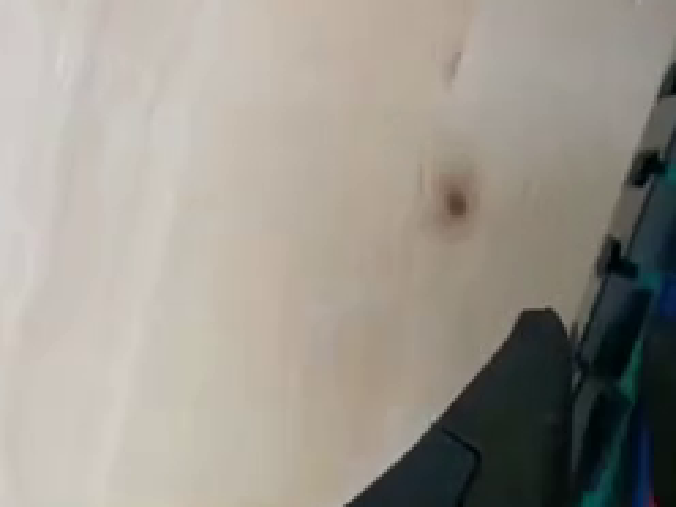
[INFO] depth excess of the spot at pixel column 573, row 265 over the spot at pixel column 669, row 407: 3 in.
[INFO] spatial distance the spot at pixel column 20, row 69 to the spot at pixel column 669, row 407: 5 in.
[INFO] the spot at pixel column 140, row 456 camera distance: 7 in.
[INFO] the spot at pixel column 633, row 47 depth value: 6 in.
